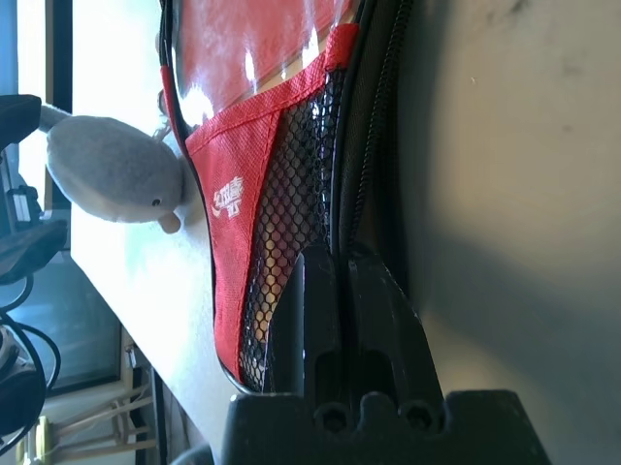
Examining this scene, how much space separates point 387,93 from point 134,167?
0.190m

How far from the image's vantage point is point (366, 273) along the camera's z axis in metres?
0.104

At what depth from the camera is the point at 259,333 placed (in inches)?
5.89

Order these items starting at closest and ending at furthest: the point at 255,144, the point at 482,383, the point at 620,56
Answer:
the point at 620,56
the point at 482,383
the point at 255,144

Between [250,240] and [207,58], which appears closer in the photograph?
[250,240]

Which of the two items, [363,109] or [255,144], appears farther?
[255,144]

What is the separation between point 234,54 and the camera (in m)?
0.192

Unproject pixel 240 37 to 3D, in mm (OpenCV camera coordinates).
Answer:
(-32, -96, 187)

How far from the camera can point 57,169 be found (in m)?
0.236

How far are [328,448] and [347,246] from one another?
6.6 centimetres

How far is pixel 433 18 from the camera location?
4.35 inches

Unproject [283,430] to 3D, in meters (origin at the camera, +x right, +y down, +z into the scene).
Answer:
(-0.003, 0.030, 0.058)

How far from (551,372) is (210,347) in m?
0.193

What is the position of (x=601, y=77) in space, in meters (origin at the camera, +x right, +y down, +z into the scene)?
(0.062, -0.033, 0.079)

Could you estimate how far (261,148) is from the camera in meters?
0.152

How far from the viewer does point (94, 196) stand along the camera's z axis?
24.3 centimetres

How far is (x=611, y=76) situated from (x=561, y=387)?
0.072 m

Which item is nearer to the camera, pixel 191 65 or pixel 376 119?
pixel 376 119

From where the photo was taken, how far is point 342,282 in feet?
0.354

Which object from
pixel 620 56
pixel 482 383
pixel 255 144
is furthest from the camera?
pixel 255 144

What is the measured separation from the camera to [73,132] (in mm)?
239

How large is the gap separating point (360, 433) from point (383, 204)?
0.262ft

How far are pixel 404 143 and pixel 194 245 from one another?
0.176 meters
